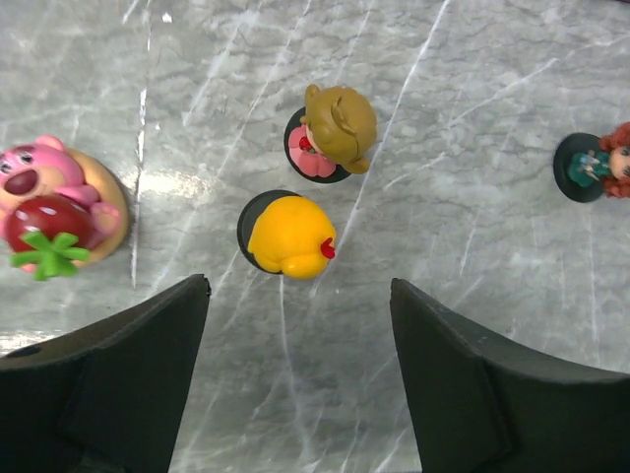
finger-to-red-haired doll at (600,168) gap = 8 inches.
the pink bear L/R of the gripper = Left.
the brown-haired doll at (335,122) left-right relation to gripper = Right.
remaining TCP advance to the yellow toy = 1 inch.
